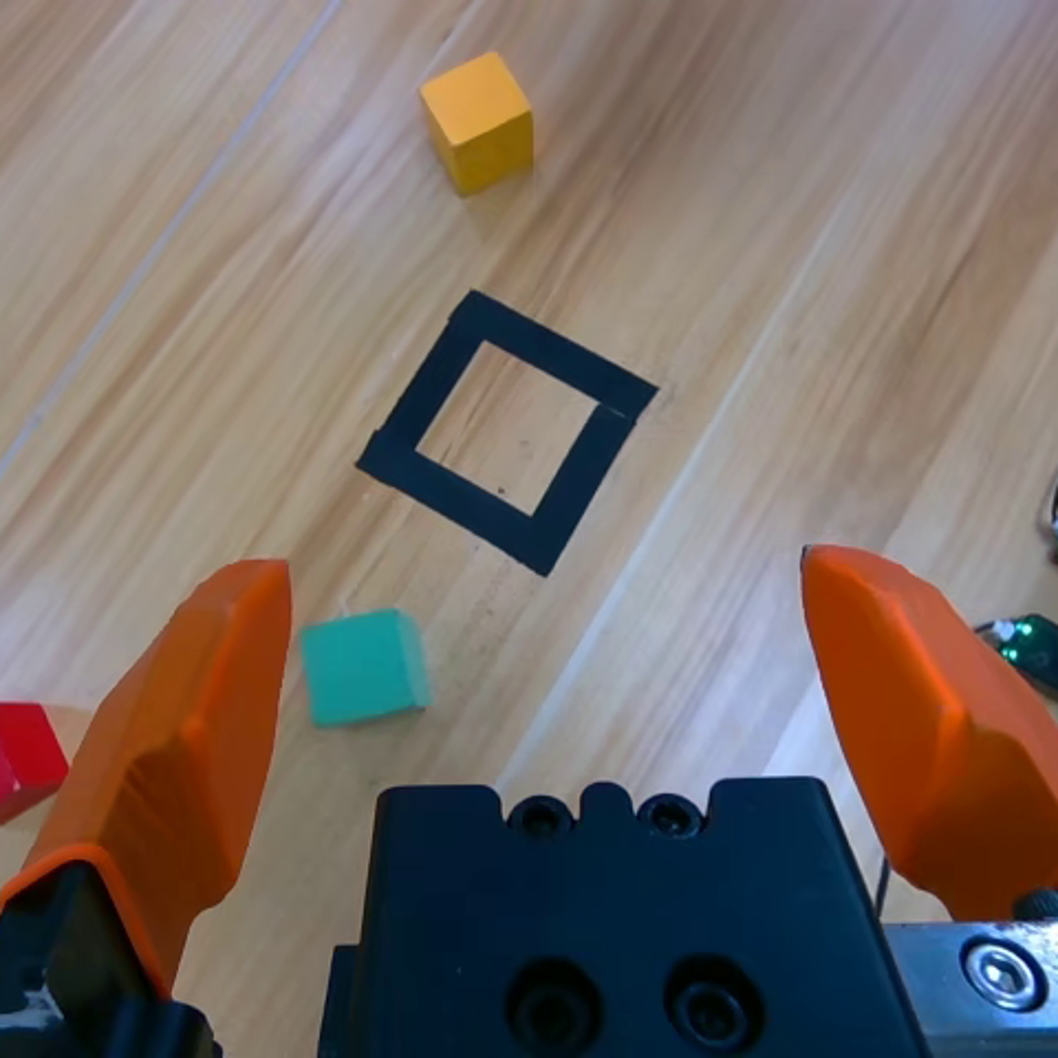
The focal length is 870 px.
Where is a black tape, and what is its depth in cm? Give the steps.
Position in the image: (532, 538)
Edges: (452, 520), (559, 335)
Size in the image = √((559 − 452)² + (520 − 335)²) = 214 px
Actual size ≈ 10.0 cm
Distance = focal length × actual size ÷ size in the image = 870 × 10.0 ÷ 214 = 40.7 cm
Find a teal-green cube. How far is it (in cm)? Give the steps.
Position in the image: (366, 673)
Edges: (354, 615), (373, 717)
Size in the image = √((373 − 354)² + (717 − 615)²) = 104 px
Actual size ≈ 4.0 cm
Distance = focal length × actual size ÷ size in the image = 870 × 4.0 ÷ 104 = 33.5 cm
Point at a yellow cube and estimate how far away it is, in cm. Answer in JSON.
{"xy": [479, 109], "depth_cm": 39.1}
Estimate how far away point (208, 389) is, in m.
0.418
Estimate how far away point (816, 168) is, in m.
0.411
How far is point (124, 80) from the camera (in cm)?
46.2
